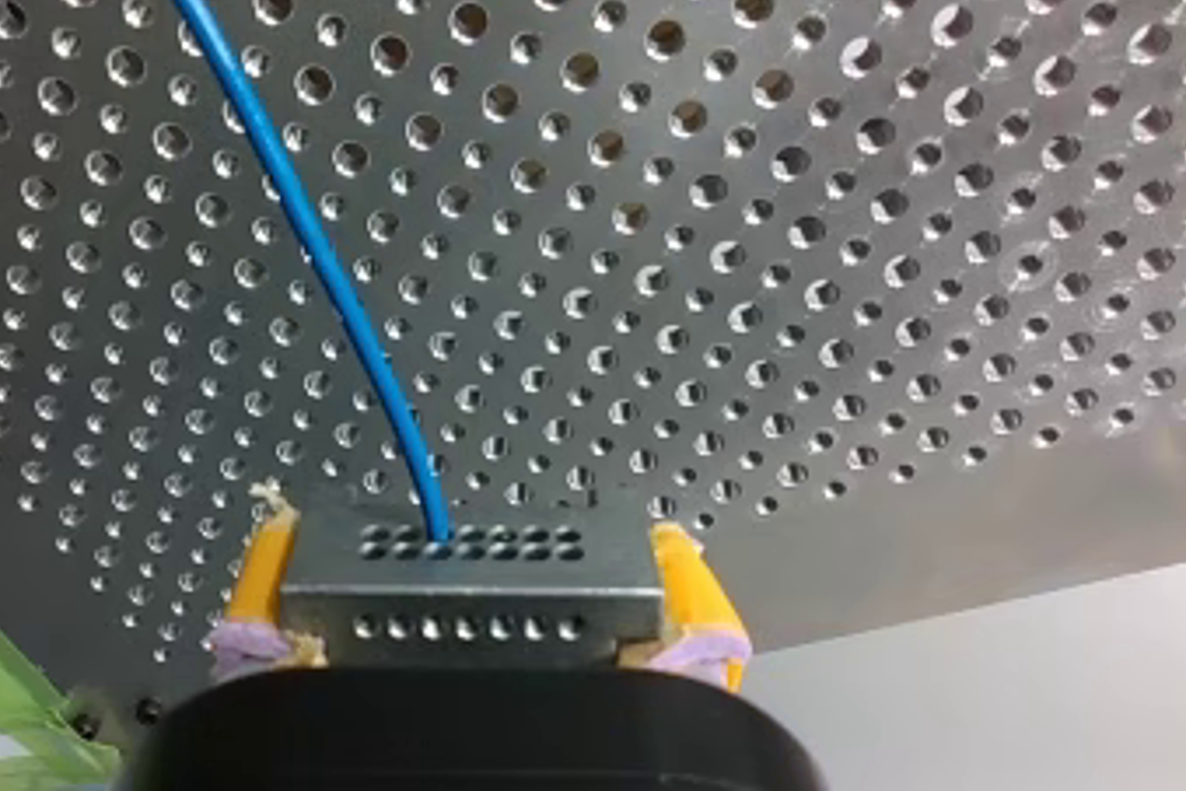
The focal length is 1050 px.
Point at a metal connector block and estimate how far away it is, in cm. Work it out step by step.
Location: (530, 593)
Edges: (285, 583), (659, 592)
Apparent span = sqrt((659 - 285)^2 + (592 - 583)^2) = 374 px
Physical span: about 3.9 cm
Distance = focal length * physical span / apparent span = 1050 * 3.9 / 374 = 10.9 cm
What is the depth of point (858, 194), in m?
0.263
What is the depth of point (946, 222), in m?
0.268
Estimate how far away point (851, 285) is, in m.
0.278
